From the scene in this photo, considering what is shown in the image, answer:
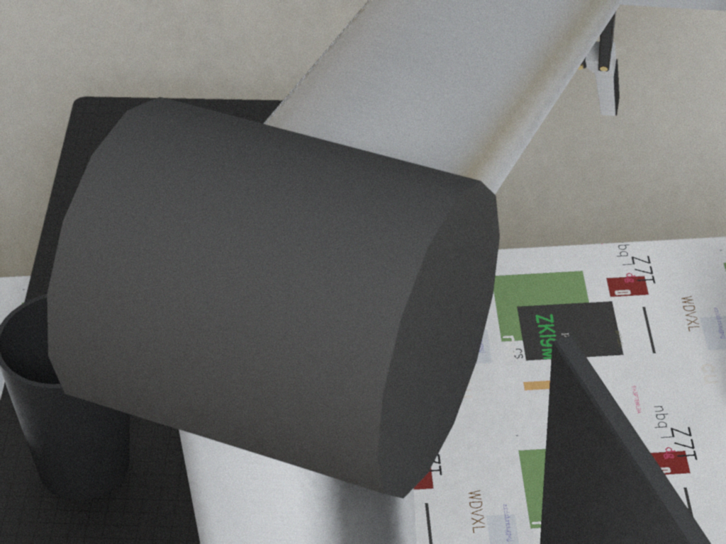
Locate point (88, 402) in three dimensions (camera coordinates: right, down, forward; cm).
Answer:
(-15.2, 7.3, 116.5)

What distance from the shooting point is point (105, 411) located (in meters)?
1.179

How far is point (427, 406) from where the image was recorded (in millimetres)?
703

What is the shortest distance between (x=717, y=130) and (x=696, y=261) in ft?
1.348

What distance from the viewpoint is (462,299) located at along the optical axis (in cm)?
71.0

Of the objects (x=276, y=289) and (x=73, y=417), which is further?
(x=73, y=417)

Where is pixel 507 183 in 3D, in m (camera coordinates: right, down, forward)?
(0.123, -0.076, 1.785)

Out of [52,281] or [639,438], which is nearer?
[52,281]

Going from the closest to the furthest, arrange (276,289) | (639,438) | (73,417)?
(276,289)
(639,438)
(73,417)

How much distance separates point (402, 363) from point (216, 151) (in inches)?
3.77

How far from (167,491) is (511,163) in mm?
496

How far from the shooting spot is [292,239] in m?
0.663

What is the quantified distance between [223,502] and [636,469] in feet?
0.482

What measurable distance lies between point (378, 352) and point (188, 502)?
1.963ft

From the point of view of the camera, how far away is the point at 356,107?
0.734 metres

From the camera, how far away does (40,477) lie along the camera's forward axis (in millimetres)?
1238

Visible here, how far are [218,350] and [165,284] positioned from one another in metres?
0.027

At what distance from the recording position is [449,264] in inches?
26.85

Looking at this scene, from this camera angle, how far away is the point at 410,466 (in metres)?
0.703

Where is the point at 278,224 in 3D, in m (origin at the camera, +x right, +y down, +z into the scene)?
(-0.027, -0.015, 0.666)

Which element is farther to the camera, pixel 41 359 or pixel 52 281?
pixel 41 359

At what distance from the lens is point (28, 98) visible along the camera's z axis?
1691mm

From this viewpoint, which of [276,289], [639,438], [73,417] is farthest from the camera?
[73,417]
